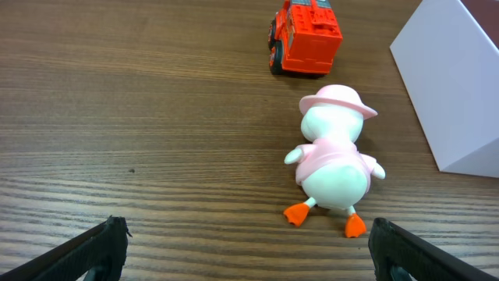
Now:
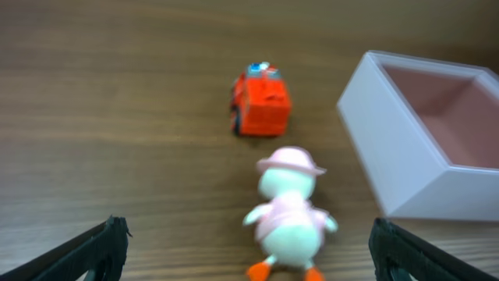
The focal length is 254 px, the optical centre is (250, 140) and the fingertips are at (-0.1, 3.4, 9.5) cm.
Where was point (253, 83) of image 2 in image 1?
[298, 9]
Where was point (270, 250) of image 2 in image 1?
[311, 192]
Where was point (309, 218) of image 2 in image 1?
[358, 161]
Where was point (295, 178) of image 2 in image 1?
[343, 117]
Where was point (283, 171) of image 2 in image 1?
[331, 108]
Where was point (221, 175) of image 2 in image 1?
[258, 114]
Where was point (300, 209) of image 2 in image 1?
[348, 150]
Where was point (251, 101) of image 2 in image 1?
[296, 29]
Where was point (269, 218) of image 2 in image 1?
[312, 158]
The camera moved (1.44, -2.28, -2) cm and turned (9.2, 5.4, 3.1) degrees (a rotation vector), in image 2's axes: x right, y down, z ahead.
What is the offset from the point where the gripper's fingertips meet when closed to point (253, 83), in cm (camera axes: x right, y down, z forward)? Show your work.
In image 1: (298, 9)
Lens distortion: small
Without the rotation = (298, 9) rotated by (-9.2, -5.4, -3.1) degrees = (266, 57)
Shift in y = 57 - 83 = -26 px
Pixels from centre = 57 - 140 = -83 px
Depth = (focal length * move down - pixels from centre * move ahead) / shift = (254 * (-2.28) - (-83) * (-2)) / (-26) = (-579.12 - 166) / (-26) = -745.12 / (-26) = 28.7 cm
Right of the camera = (x - centre x) * depth / focal length = (253 - 250) * 28.7 / 254 = 0.3 cm
Down from the camera = (y - centre y) * depth / focal length = (83 - 140) * 28.7 / 254 = -6.4 cm
Offset = (right, down, depth) - fingertips = (0.3, -6.4, 28.7) - (-0.1, 3.4, 9.5) = (0.4, -9.8, 19.2) cm
Between the fingers? no
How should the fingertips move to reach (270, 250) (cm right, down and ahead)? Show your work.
In image 1: (311, 192)
Lens distortion: small
Without the rotation = (311, 192) rotated by (-9.2, -5.4, -3.1) degrees = (292, 232)
Shift in x = 292 - 270 = 22 px
Pixels from centre = 292 - 250 = 42 px
Depth = (focal length * move right - pixels from centre * move ahead) / shift = (254 * 1.44 - 42 * (-2)) / 22 = (365.76 - (-84)) / 22 = 449.76 / 22 = 20.4 cm
Right of the camera = (x - centre x) * depth / focal length = (270 - 250) * 20.4 / 254 = 1.6 cm
Down from the camera = (y - centre y) * depth / focal length = (250 - 140) * 20.4 / 254 = 8.8 cm
Offset = (right, down, depth) - fingertips = (1.6, 8.8, 20.4) - (-0.1, 3.4, 9.5) = (1.7, 5.4, 10.9) cm
Between the fingers? no
